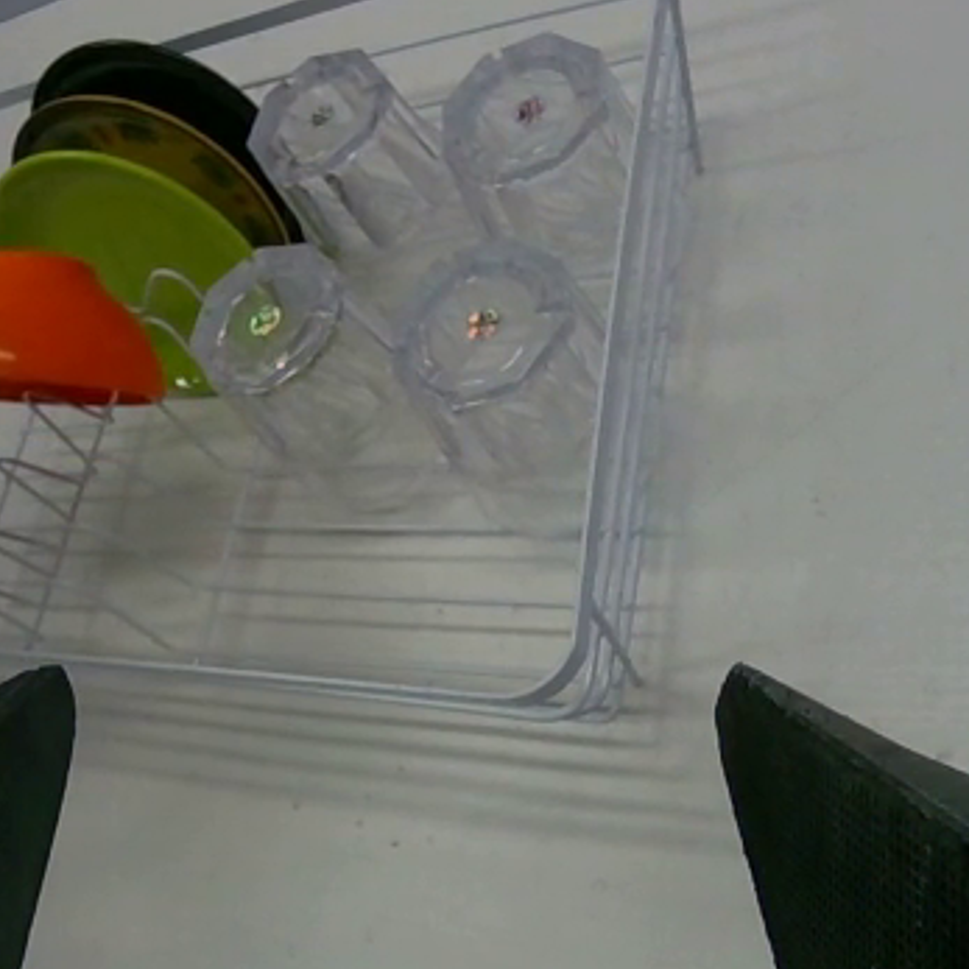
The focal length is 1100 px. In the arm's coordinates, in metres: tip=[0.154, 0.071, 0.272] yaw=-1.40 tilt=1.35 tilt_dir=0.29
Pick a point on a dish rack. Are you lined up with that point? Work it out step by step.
Dish rack: pixel (129, 543)
Where the gripper would land if it went straight down: (785, 877)
Error right in the image ≈ -0.299 m
Error up in the image ≈ 0.185 m
Image right, in the arm's axes = (cos(yaw), sin(yaw)) = (cos(-1.40), sin(-1.40)) = (0.170, -0.985)
Image up, in the arm's axes = (-sin(yaw), cos(yaw)) = (0.985, 0.170)
Move = error right * image right + error up * image up = -0.299 * (0.170, -0.985) + 0.185 * (0.985, 0.170) = (0.131, 0.326) m
Goal = tip + move = (0.154, 0.071) + (0.131, 0.326) = (0.285, 0.397) m
Distance to move = sqrt(0.131^2 + 0.326^2) = 0.351 m
Lined up (within 0.02 m)? 0.351 >= 0.02, so no
